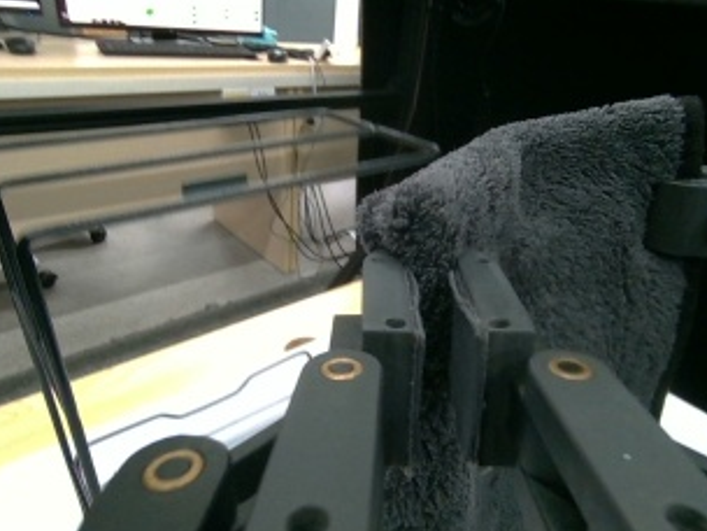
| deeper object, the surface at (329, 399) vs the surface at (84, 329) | the surface at (84, 329) |
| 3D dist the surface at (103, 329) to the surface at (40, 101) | 0.67 meters |
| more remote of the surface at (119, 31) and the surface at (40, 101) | the surface at (119, 31) |
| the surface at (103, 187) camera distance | 1.36 meters |
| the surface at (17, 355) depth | 1.39 meters |
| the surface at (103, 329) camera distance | 1.51 meters |
